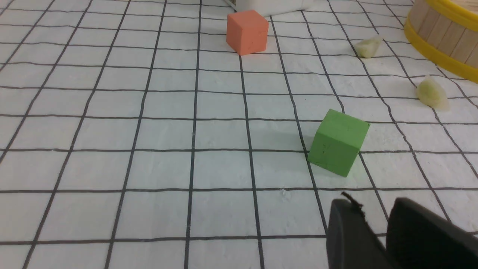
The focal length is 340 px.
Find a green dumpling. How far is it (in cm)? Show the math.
Location: (368, 47)
Edge pixels: (366, 39), (374, 56)
Size in the image = √((374 - 366)² + (56 - 39)²) = 19 px
True size ≈ 2.5 cm
Depth = focal length · true size / size in the image = 340 · 2.5 / 19 = 44.7 cm
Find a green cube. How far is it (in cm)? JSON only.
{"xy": [338, 142], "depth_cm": 25.9}
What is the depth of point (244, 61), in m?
0.391
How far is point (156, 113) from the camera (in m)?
0.313
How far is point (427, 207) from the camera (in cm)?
26.9
